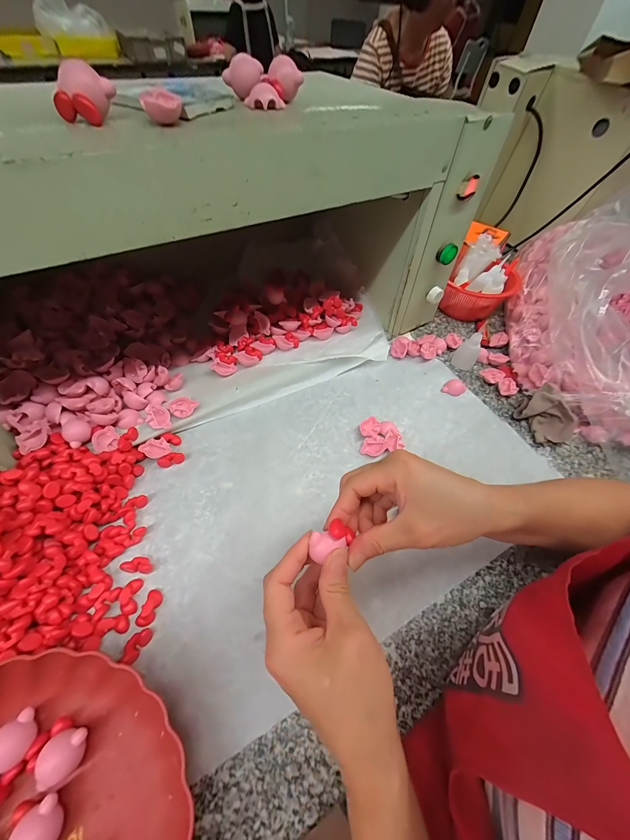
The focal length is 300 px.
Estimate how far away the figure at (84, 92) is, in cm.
21.4
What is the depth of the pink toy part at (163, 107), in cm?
22.5
